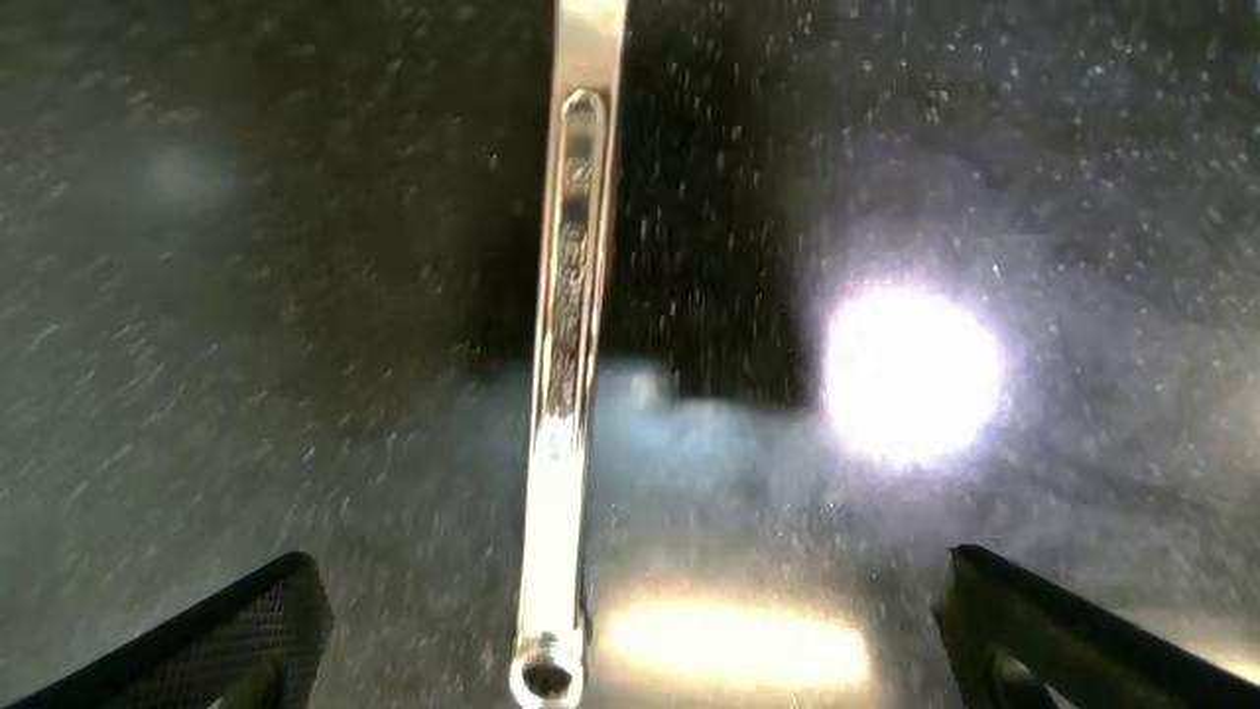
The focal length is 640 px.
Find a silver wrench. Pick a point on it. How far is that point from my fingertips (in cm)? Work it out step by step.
Where the fingertips would meet: pixel (619, 591), depth ≈ 9.7 cm
Silver wrench: pixel (562, 394), depth ≈ 14.3 cm
Forward = object depth - fingertip depth = 14.3 - 9.7 = 4.6 cm
Right of the fingertips ≈ -1.3 cm
Down from the fingertips ≈ -2.7 cm
Straight-line distance = √(forward² + right² + down²) = √(4.6² + (-1.3)² + (-2.7)²) = 5.5 cm
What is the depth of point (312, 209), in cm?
13.7
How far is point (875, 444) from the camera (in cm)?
14.1
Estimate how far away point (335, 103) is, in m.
0.131
